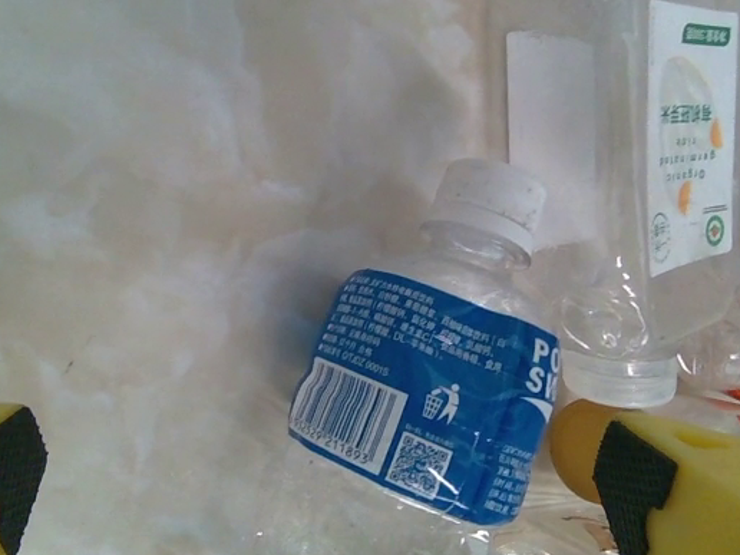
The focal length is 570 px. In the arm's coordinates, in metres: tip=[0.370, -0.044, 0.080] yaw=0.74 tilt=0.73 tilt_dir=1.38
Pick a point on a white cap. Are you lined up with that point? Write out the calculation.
White cap: at (491, 201)
Where the gripper would land if lowered vertically: (169, 351)
Offset right in the picture ≈ 0.073 m
Offset up in the picture ≈ 0.040 m
Picture right, in the arm's axes = (cos(yaw), sin(yaw)) = (cos(0.74), sin(0.74)) = (0.738, 0.674)
Picture up, in the arm's axes = (-sin(yaw), cos(yaw)) = (-0.674, 0.738)
Move = offset right * picture right + offset up * picture up = 0.073 * (0.738, 0.674) + 0.040 * (-0.674, 0.738) = (0.027, 0.079) m
Goal = tip + move = (0.370, -0.044) + (0.027, 0.079) = (0.397, 0.035) m
Length of the move = sqrt(0.027^2 + 0.079^2) = 0.083 m
Lined up (within 0.02 m)? 0.083 >= 0.02, so no
